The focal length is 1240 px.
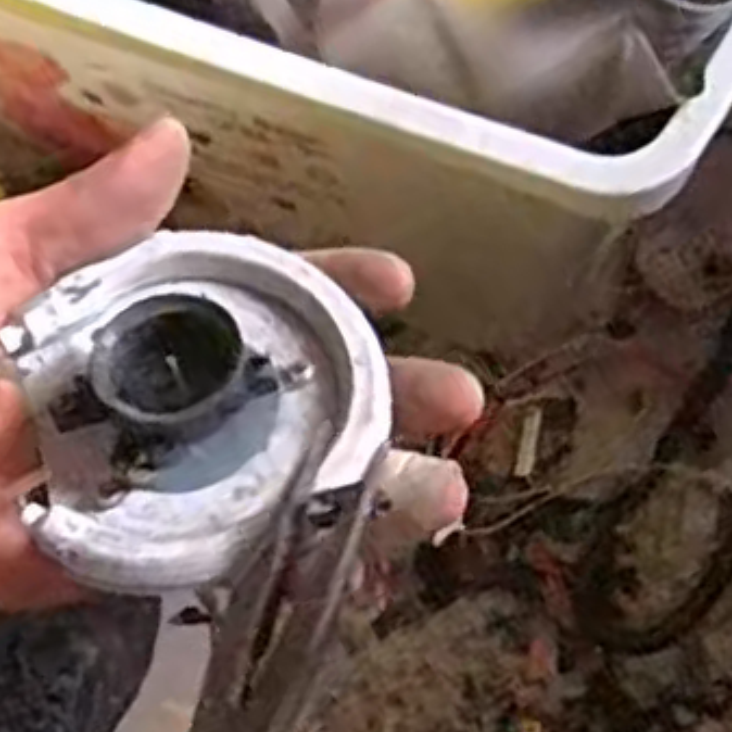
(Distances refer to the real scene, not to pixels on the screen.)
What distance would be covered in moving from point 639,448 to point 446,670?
7.02 inches

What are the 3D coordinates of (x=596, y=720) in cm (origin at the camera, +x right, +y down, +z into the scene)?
(13.1, 20.1, 70.2)

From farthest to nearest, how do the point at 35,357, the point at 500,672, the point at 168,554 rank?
1. the point at 500,672
2. the point at 35,357
3. the point at 168,554

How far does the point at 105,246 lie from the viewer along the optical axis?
32.2cm

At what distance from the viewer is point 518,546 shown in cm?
73.8

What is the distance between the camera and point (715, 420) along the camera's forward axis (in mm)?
757

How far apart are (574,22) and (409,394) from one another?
235 mm

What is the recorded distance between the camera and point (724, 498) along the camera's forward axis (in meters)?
0.730

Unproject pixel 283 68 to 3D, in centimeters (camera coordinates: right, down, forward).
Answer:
(-3.3, -11.9, 49.7)

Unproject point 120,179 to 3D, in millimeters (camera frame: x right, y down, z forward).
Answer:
(-62, -48, 317)

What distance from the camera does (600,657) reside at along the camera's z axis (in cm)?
71.0

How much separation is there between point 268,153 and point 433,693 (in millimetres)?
327

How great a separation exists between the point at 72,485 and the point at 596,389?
50.8 cm

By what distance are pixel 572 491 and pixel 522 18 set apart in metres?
0.343

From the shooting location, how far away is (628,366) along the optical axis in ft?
2.540

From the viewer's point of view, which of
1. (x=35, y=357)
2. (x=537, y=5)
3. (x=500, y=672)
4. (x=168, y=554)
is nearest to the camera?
(x=168, y=554)

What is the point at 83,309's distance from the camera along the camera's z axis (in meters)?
0.322

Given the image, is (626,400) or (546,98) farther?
(626,400)

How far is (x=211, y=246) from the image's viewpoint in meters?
0.329

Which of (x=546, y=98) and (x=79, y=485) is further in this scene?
(x=546, y=98)

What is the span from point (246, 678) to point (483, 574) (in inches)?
18.77

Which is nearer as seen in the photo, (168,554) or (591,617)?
(168,554)

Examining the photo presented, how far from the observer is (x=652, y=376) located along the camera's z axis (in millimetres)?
772
